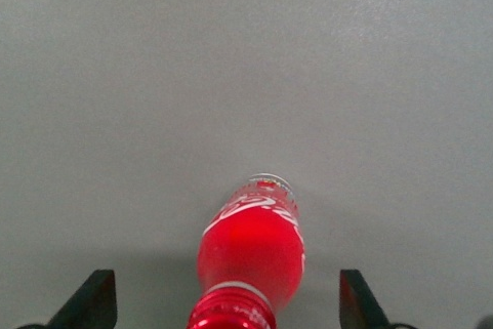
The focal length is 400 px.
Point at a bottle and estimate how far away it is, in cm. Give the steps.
Pixel: (250, 255)
Opposite edges: (198, 274), (295, 292)
Size in pixels = √((295 − 198)² + (292 − 274)²) = 99 px
Real size ≈ 3.8 cm
Distance from the camera = focal length × real size / size in pixels = 400 × 3.8 / 99 = 15.4 cm
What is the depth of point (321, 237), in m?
0.295
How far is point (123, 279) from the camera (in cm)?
30.6
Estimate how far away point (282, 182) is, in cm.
29.2
